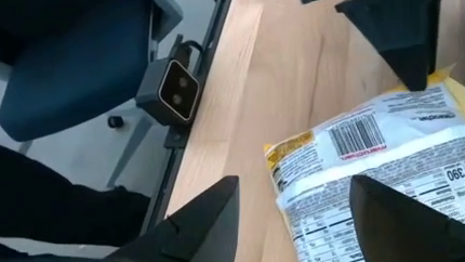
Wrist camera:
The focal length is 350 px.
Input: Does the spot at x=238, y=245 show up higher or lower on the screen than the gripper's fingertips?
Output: lower
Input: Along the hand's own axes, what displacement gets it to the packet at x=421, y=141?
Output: 0.083 m to the right, 0.023 m down, 0.093 m forward
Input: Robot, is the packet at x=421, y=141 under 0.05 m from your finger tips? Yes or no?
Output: no
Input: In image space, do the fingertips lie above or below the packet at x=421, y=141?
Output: below
